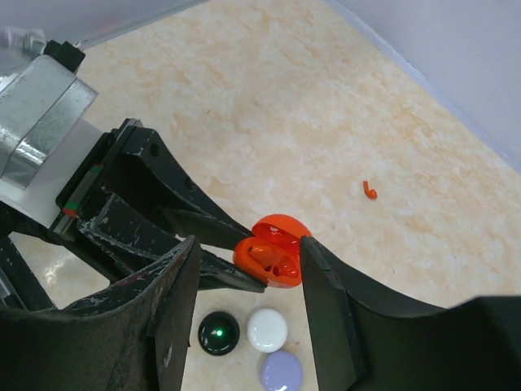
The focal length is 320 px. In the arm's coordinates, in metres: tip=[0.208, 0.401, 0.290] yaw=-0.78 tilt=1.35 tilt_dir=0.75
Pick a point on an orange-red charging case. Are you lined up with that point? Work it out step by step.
Orange-red charging case: at (269, 254)
Going straight down, the gripper lands at: (235, 272)
Offset right in the image ≈ 0.019 m
Offset up in the image ≈ 0.009 m
Image right, in the arm's axes = (cos(yaw), sin(yaw)) = (cos(-0.78), sin(-0.78)) = (0.711, -0.703)
Image up, in the arm's axes = (-sin(yaw), cos(yaw)) = (0.703, 0.711)
Move = offset right * image right + offset up * image up = 0.019 * (0.711, -0.703) + 0.009 * (0.703, 0.711) = (0.020, -0.007) m
Goal = tip + move = (0.208, 0.401) + (0.020, -0.007) = (0.228, 0.394) m
Length of the move = sqrt(0.020^2 + (-0.007)^2) = 0.021 m
Lined up (within 0.02 m)? 0.021 >= 0.02, so no
